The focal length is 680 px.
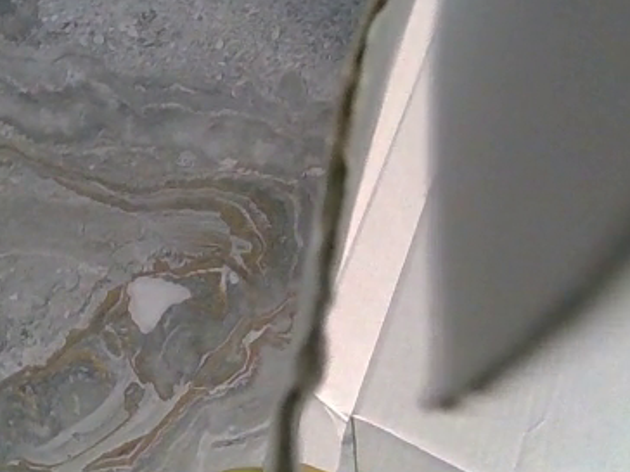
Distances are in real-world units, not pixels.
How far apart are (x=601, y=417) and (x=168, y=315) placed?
159 mm

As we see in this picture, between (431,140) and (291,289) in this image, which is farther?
(431,140)

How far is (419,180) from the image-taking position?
0.262 metres

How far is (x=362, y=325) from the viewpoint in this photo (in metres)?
0.245

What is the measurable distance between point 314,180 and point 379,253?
36 mm

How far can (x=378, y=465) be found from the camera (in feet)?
0.768

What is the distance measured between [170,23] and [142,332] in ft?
0.393

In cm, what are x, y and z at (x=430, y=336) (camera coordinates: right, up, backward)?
(4.1, -3.6, -24.8)

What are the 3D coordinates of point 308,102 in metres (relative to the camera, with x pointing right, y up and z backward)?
(-0.003, 0.051, -0.264)

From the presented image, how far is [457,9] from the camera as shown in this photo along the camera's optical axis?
0.283m

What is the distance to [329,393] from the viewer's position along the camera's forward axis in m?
0.237

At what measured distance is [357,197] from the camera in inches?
10.12

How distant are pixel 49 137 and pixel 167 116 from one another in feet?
0.143

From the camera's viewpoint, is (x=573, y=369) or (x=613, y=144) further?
(x=613, y=144)

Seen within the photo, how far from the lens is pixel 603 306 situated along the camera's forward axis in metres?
0.261

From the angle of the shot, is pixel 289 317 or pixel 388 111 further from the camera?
pixel 388 111

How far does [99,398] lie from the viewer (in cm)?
22.3

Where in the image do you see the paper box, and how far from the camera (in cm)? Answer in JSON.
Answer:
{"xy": [592, 407], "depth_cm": 25.2}
